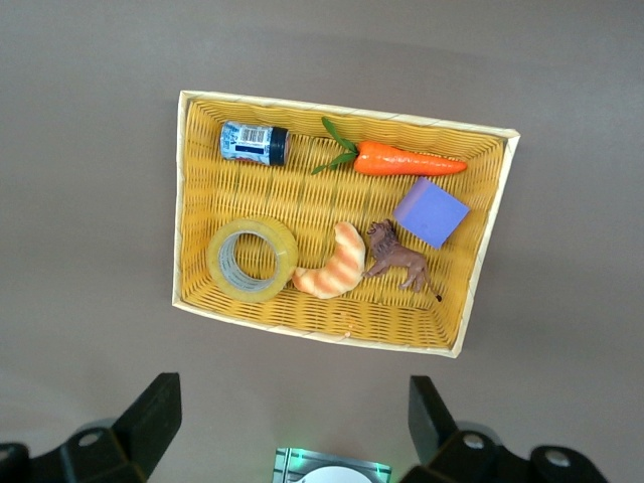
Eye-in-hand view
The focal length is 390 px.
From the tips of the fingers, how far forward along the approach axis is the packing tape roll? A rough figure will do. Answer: ~36 centimeters.
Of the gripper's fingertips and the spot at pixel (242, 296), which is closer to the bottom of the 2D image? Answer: The gripper's fingertips.
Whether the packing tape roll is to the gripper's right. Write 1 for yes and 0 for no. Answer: 0
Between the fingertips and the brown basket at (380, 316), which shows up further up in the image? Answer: The brown basket at (380, 316).
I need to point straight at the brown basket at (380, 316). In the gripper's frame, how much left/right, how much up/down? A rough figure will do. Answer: 9 centimeters to the right; 8 centimeters down.
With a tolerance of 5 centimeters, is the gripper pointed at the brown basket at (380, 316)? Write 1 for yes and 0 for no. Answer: 0
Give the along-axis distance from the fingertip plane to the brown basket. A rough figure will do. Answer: ~37 centimeters.
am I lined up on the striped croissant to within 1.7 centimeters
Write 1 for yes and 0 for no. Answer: 0
